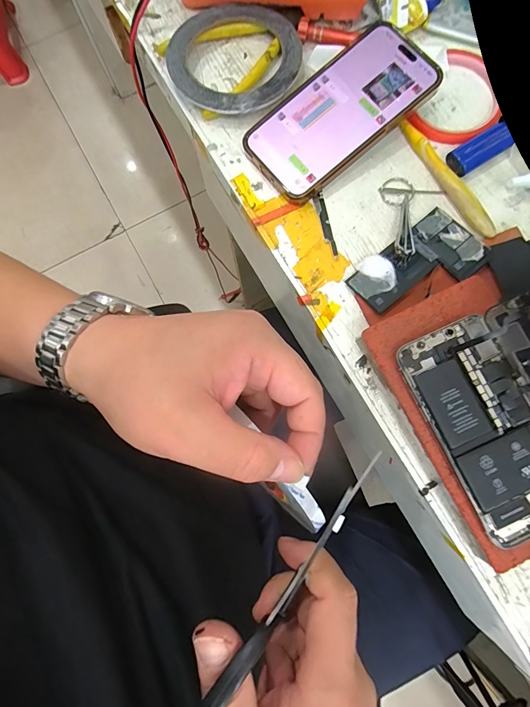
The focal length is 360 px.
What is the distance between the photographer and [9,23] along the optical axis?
1.24m

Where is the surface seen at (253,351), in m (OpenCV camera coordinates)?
(-0.005, -0.001, 0.165)

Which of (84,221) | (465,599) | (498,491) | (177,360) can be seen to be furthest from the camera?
(84,221)

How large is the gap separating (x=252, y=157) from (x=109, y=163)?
3.841 feet

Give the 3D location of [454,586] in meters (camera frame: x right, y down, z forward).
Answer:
(0.206, 0.253, 0.396)

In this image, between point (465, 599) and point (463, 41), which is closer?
point (463, 41)

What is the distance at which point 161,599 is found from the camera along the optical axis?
0.23 metres

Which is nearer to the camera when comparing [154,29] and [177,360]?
[177,360]

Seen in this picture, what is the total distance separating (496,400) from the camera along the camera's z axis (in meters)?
0.24

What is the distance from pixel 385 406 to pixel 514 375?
0.09 metres

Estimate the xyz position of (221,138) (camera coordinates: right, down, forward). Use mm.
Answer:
(-39, -193, 326)

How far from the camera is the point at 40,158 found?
125.5 centimetres

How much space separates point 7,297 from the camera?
216 mm

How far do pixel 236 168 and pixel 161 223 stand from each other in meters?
0.99

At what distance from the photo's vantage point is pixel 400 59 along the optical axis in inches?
12.01

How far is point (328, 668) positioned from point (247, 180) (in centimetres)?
33.5

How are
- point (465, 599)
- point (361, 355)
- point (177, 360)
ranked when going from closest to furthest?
point (177, 360), point (361, 355), point (465, 599)

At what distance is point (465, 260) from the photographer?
291 millimetres

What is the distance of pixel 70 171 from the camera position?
1.23 meters

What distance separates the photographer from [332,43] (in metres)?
0.34

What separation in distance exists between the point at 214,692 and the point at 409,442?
19.4 cm

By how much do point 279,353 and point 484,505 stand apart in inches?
6.94
